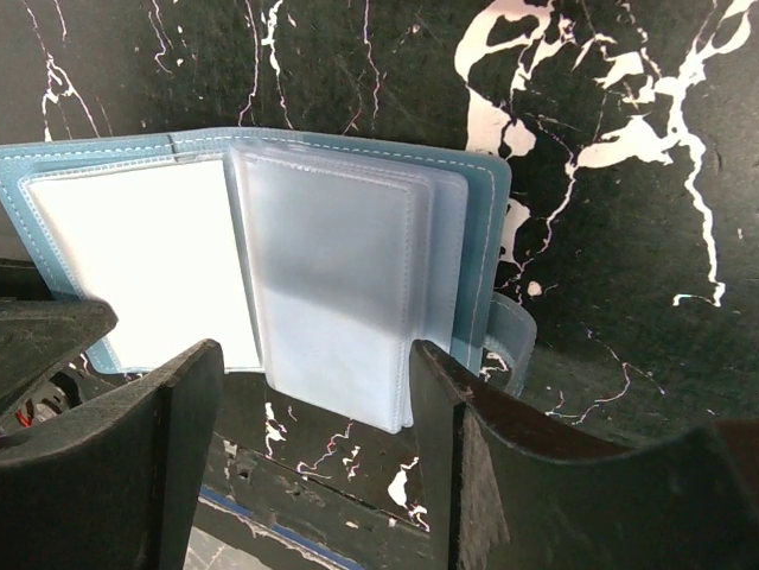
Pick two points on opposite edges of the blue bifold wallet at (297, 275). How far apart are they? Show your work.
Physical span: about 15.8 cm
Opposite edges: (25, 244), (512, 301)
Span in pixels = sqrt((512 - 25)^2 + (301 - 244)^2) = 490 px
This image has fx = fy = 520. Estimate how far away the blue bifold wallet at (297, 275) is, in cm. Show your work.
Depth = focal length * physical span / span in pixels = 520 * 15.8 / 490 = 16.8 cm
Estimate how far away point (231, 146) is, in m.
0.150
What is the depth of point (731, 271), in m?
0.121
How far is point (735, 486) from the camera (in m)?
0.033
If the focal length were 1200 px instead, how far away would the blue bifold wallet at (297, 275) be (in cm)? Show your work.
Depth = focal length * physical span / span in pixels = 1200 * 15.8 / 490 = 38.7 cm
